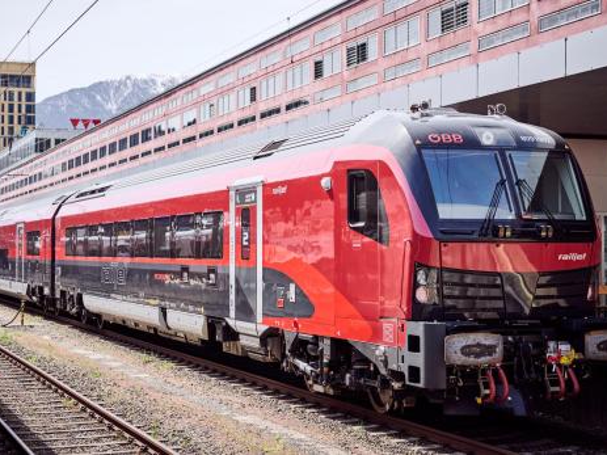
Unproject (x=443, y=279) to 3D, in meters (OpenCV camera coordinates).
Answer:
(1.53, 0.57, 9.82)

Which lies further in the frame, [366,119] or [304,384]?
[304,384]

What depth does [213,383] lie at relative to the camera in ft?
48.2

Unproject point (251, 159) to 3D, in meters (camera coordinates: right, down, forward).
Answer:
(-0.82, -1.07, 14.12)

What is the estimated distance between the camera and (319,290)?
1148 centimetres

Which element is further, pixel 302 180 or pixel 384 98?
pixel 384 98

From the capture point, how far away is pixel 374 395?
1137cm

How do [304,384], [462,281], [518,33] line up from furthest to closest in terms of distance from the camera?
[518,33]
[304,384]
[462,281]

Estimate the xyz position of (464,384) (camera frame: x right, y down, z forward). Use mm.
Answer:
(1750, 1707, 9785)

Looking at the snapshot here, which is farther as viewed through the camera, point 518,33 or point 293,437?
point 518,33

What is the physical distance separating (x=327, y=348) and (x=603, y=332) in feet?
10.9

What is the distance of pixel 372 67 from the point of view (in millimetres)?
54956

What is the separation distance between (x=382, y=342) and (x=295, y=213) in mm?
2693

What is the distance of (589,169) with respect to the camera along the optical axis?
69.9 ft

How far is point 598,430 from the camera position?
449 inches

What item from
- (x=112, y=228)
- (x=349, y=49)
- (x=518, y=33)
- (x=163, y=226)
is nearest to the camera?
(x=163, y=226)

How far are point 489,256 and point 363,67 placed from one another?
4712 cm

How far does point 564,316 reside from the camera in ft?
34.4

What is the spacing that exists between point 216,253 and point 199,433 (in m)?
4.30

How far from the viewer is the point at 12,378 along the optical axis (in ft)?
51.6

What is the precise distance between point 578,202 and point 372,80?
45.3 meters

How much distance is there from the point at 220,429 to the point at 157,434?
0.77 m

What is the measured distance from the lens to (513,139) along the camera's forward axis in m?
10.8
